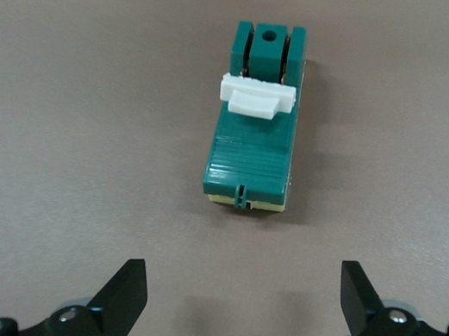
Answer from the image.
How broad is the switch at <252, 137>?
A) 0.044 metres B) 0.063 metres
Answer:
A
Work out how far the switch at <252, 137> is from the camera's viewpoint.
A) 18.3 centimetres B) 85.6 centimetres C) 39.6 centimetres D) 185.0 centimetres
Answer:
A
